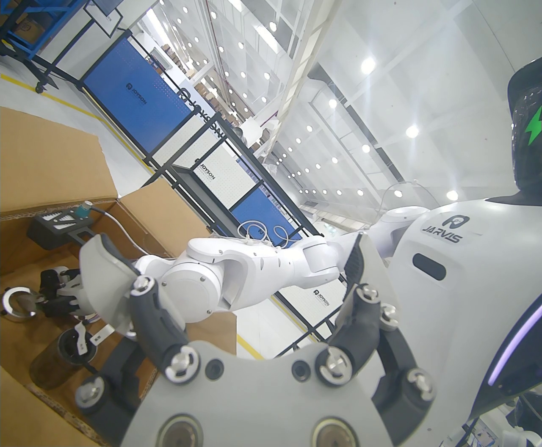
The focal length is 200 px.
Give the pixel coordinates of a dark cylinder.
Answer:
(56, 359)

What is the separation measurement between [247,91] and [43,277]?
7324mm

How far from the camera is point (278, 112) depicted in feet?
20.171

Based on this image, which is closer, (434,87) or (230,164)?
(230,164)

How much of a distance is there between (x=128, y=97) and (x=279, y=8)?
3.814m

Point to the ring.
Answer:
(16,302)

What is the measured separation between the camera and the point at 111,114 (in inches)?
107.99

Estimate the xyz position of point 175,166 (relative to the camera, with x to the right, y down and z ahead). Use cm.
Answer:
(-42.7, -30.9, 102.5)

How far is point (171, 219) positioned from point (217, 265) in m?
0.222

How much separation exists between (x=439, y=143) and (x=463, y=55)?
1.686 metres

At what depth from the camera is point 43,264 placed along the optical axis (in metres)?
0.332

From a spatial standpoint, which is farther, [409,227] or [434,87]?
[434,87]

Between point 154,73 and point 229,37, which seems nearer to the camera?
point 154,73

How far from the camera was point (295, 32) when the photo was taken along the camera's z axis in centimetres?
423.3

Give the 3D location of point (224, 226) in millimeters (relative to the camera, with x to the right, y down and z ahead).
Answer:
(-178, -5, 1041)

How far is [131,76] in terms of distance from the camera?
2.641 metres

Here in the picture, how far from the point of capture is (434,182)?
4846 millimetres

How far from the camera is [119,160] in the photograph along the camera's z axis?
7.408 ft

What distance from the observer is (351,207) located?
270.61 inches
